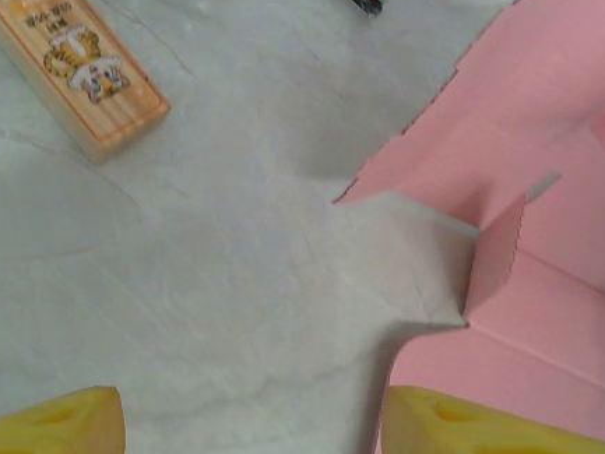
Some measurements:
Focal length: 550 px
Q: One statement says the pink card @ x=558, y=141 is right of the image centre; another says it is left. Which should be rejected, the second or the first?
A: The second.
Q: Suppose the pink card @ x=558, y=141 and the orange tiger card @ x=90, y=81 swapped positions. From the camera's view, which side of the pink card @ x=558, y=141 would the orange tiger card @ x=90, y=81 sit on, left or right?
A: Right.
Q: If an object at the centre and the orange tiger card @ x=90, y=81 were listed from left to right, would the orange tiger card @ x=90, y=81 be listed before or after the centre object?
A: Before.
